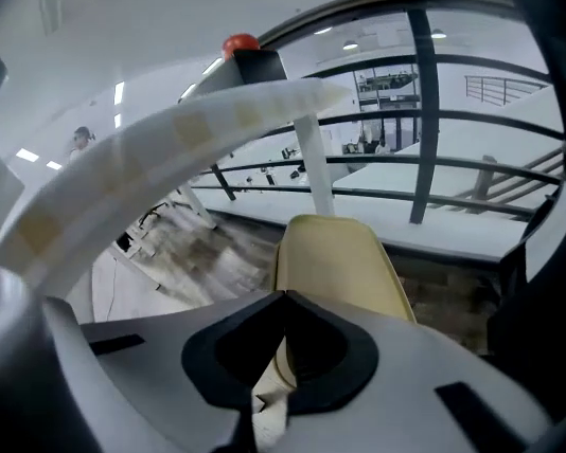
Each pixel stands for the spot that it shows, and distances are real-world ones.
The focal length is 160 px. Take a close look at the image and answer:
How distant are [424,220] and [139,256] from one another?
2.521 meters

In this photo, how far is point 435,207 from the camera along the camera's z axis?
64.1 centimetres

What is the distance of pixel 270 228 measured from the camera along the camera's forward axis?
1114mm

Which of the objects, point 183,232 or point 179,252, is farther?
point 183,232

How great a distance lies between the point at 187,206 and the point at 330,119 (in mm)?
2136

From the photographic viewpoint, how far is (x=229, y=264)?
98.6 centimetres

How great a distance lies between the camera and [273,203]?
1176mm

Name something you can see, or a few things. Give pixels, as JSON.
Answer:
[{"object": "container", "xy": [339, 258]}]

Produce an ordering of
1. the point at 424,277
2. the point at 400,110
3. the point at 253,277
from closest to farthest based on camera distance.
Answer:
the point at 400,110 → the point at 424,277 → the point at 253,277

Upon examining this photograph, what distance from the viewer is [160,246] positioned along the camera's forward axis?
4.840 ft

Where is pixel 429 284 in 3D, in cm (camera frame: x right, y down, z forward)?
(61.1, 25.6, 51.5)

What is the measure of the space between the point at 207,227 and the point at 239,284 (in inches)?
31.29

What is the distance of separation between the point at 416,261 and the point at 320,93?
773mm

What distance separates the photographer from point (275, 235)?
1.049m

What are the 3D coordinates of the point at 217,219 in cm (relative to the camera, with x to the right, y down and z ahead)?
(-61.4, -6.0, 145.1)

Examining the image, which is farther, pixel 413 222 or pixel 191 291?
pixel 191 291

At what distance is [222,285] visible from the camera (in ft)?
2.887

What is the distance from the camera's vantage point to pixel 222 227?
1333mm
